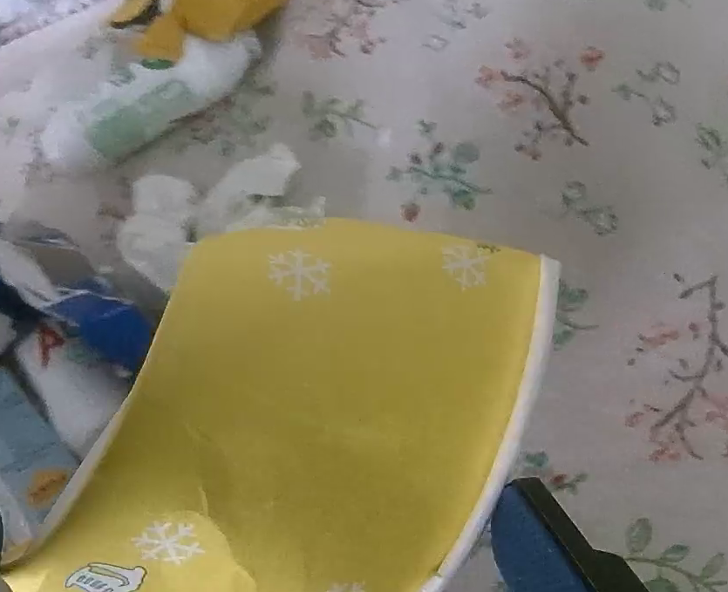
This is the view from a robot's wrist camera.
1. Judge whether the surface at column 578, row 306 lies more than 3 inches away from the camera.
a) Yes b) No
a
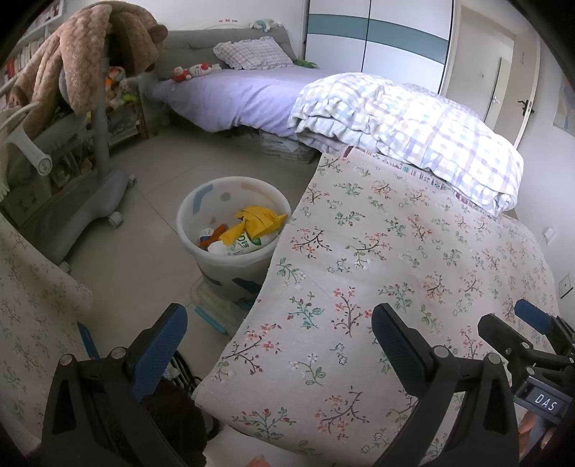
2. Judge whether the surface at column 349, row 220 lies more than 20 inches away from the camera.
a) Yes b) No
b
